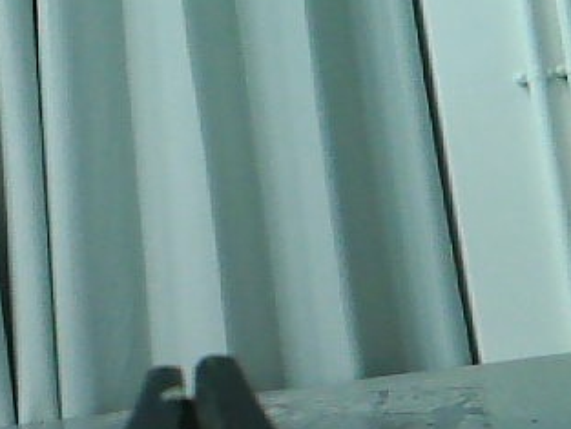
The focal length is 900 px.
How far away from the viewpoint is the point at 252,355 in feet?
3.838

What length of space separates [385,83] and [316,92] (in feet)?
0.296

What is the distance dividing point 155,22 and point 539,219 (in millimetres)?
542

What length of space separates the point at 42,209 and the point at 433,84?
0.528 meters

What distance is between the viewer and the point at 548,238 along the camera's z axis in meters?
1.154

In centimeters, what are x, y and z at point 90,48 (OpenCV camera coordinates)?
(-25.4, -21.7, 114.6)

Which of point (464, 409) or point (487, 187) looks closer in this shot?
point (464, 409)

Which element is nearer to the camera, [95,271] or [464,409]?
[464,409]

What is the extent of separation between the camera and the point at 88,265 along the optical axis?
3.786 feet

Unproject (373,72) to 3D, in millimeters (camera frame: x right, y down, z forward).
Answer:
(112, -184, 1172)

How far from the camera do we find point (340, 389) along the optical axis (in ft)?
3.600

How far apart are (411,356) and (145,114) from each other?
1.525 ft

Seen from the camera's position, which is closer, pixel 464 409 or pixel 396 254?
pixel 464 409

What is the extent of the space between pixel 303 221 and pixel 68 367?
0.357 metres

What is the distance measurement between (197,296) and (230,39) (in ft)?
1.116

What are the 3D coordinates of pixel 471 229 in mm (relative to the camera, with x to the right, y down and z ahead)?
(231, 18, 1163)

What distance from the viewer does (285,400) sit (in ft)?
3.497

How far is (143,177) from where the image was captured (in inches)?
46.39

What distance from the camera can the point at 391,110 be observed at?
116.8 centimetres

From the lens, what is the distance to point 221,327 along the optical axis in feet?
3.750

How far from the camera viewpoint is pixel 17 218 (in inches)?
44.87
